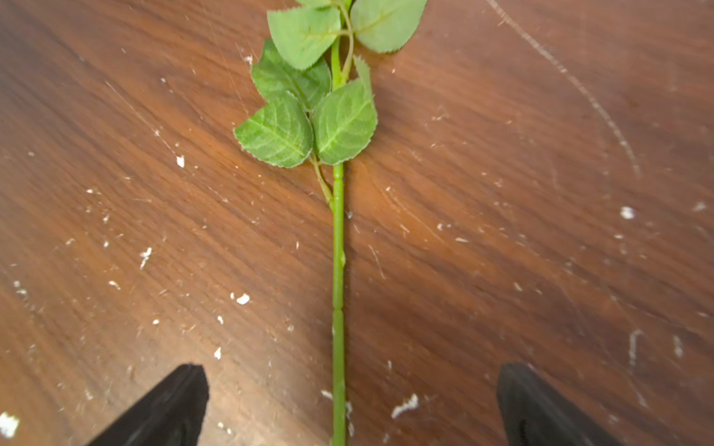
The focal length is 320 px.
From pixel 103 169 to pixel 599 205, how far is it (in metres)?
0.259

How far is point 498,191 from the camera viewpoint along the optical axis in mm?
156

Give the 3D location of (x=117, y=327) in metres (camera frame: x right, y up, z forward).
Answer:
(-0.120, -0.049, 0.154)

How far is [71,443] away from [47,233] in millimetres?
102

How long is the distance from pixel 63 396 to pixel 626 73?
0.314m

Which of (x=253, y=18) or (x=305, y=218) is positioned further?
(x=253, y=18)

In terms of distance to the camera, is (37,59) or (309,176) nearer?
(309,176)

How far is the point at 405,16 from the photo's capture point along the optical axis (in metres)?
0.176

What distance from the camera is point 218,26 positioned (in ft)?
0.620

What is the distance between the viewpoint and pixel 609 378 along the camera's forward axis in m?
0.137

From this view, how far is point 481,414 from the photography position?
0.137m

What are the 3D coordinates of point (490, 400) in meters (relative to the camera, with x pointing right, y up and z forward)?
(0.053, -0.066, 0.137)

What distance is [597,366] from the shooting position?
0.138 meters

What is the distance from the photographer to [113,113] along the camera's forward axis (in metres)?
0.181

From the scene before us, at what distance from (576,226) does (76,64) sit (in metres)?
0.304

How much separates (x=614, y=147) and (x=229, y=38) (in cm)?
21.5

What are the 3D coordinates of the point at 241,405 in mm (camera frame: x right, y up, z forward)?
(-52, -75, 142)

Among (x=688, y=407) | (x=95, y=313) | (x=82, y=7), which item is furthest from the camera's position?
(x=82, y=7)

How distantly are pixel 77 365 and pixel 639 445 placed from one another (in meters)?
0.244

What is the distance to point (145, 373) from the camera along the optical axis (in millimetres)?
148

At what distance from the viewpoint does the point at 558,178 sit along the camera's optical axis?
155 millimetres

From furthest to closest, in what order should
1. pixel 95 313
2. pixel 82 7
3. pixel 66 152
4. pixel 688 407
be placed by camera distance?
pixel 82 7
pixel 66 152
pixel 95 313
pixel 688 407
